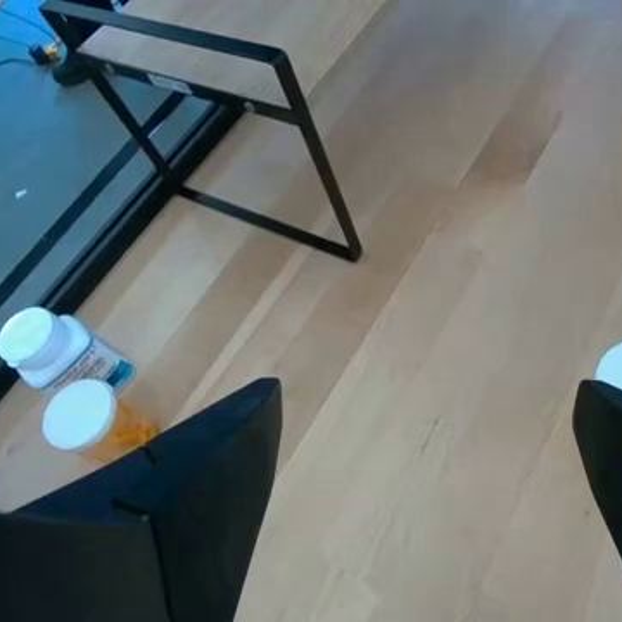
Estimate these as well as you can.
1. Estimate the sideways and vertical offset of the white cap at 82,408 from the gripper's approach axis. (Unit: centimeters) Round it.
19cm left, then 12cm down
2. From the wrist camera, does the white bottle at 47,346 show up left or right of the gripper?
left
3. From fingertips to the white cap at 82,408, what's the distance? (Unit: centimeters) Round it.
30cm
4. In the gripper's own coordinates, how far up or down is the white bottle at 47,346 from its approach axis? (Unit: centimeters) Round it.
8cm down
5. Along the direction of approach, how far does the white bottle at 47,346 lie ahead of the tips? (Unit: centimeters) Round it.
23cm
